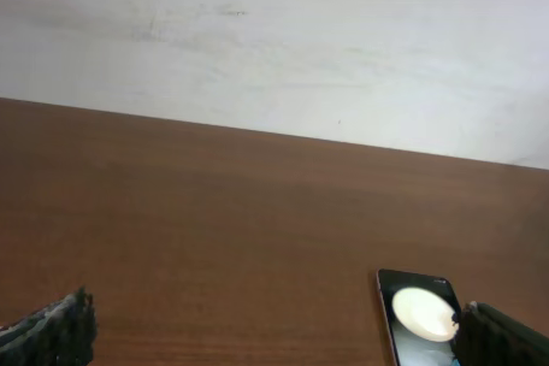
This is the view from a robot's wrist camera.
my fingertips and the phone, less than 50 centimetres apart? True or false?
true
